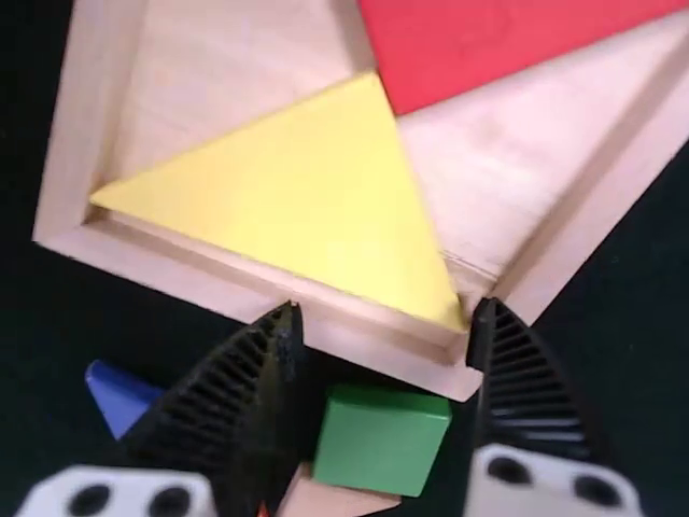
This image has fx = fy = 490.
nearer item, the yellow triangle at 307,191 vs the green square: yellow triangle
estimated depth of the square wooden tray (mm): 118
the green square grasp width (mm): 36
